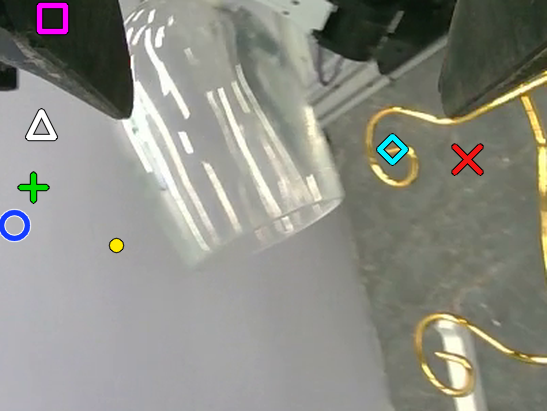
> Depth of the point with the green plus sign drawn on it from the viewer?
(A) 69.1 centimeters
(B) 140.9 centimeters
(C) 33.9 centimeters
A
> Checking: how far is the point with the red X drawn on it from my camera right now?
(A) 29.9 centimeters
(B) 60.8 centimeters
B
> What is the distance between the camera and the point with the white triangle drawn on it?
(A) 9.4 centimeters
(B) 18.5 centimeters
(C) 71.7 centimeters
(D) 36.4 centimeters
C
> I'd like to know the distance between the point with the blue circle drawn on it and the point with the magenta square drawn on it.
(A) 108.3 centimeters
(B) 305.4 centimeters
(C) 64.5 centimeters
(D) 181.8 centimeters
C
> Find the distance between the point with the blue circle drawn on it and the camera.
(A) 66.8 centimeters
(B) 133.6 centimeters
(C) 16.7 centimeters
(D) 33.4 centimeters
A
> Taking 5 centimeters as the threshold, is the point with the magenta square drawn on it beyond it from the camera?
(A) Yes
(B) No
A
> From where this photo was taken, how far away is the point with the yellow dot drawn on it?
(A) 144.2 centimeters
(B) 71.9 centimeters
B
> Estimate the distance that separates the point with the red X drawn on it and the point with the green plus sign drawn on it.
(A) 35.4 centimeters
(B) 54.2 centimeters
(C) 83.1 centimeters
B
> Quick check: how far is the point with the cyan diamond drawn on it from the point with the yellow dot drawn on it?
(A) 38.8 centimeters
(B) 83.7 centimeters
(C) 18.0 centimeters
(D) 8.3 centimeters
A
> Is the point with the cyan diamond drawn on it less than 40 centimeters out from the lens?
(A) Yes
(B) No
B
